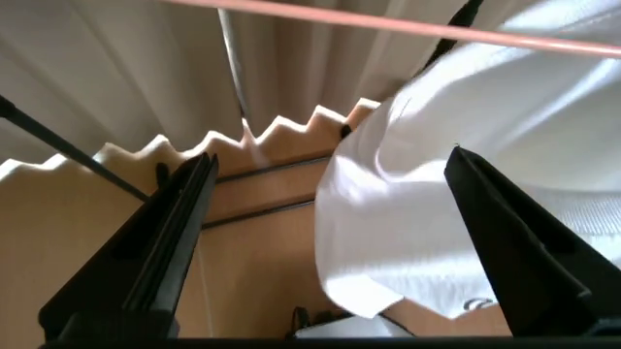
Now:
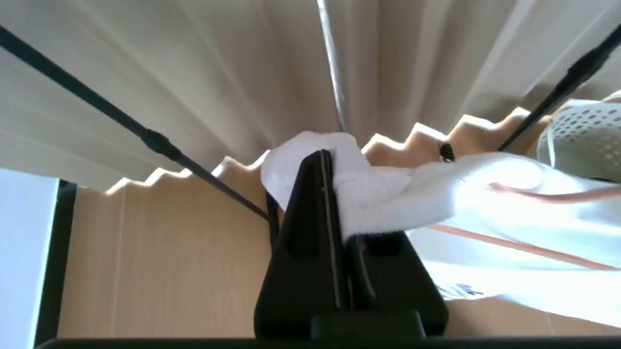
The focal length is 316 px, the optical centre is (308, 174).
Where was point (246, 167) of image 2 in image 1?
[133, 154]
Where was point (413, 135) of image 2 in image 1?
[315, 117]
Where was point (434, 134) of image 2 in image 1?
[334, 116]
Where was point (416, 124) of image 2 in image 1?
[317, 107]
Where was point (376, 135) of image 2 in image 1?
[279, 117]
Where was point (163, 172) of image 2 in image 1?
[17, 163]
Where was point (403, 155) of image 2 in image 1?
[305, 136]
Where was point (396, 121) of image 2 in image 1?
[297, 104]
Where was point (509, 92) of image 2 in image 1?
[398, 76]
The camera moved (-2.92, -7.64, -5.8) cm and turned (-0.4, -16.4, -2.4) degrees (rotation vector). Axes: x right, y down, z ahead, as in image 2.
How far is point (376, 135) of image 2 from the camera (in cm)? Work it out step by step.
Match in image 1: (279, 117)
Lens distortion: small
With the camera's turn undone = (279, 117) rotated by (0.4, 16.4, 2.4) degrees = (373, 115)
Shift in y = 115 − 135 = -20 px
Pixels from centre = 115 − 174 = -59 px
Depth = (focal length × move down − pixels from centre × move ahead) / shift = (316 × (-7.64) − (-59) × (-5.8)) / (-20) = (-2414.24 − 342.2) / (-20) = -2756.44 / (-20) = 137.8 cm
